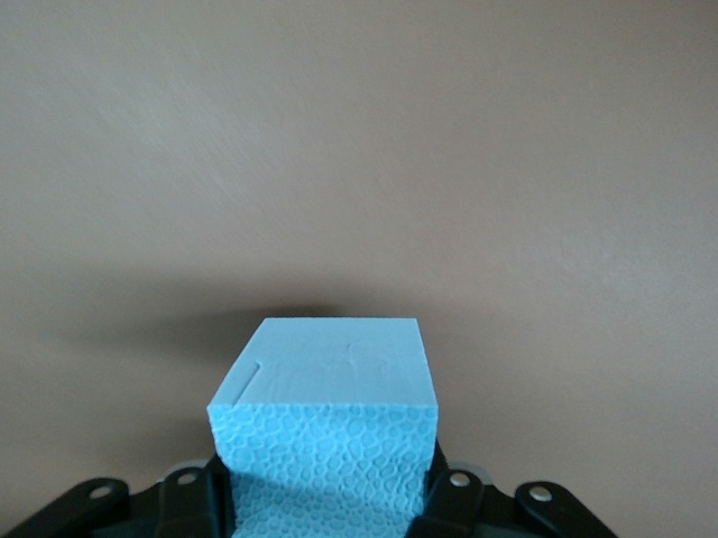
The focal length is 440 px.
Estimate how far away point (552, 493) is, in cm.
10.4
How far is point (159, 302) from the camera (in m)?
0.18
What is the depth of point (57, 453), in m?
0.17
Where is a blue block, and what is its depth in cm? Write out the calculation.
Pixel: (322, 411)
Opposite edges: (212, 428), (435, 428)
Size in the image = 435 - 212 = 223 px
Real size ≈ 6.5 cm
Depth = focal length * real size / size in the image = 440 * 6.5 / 223 = 12.8 cm
